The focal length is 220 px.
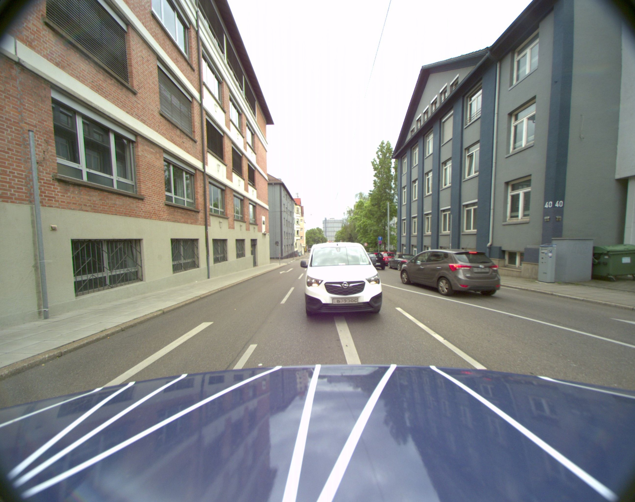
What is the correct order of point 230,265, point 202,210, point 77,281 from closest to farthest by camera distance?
1. point 77,281
2. point 202,210
3. point 230,265

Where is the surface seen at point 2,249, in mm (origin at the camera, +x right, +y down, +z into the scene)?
(-6460, -89, 4551)

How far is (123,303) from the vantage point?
7326mm

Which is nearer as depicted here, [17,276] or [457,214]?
[17,276]

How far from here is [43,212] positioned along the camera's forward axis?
5286mm

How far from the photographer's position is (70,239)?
5.82 metres

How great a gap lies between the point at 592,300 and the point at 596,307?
2.58ft

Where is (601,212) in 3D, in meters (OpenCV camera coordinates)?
(12.53, -1.80, 9.88)

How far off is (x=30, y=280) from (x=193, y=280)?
6.45 m

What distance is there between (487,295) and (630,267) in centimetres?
812

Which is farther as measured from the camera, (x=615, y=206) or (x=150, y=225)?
(x=615, y=206)

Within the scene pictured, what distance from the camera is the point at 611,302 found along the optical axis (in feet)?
22.5

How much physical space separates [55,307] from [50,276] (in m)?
0.78

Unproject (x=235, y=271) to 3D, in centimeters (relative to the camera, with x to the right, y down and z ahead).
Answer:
(-640, 136, 1703)

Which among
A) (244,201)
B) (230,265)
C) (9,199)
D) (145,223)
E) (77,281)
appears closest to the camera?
(9,199)

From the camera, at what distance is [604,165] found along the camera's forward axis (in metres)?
9.75

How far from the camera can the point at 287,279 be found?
13.9m

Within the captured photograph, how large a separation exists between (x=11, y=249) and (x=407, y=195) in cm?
2798

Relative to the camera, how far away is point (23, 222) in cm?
487

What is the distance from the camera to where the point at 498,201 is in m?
13.0

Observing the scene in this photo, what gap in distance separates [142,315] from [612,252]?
16645 mm

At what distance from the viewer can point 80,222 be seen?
19.9 feet

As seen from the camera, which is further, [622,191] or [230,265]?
[230,265]
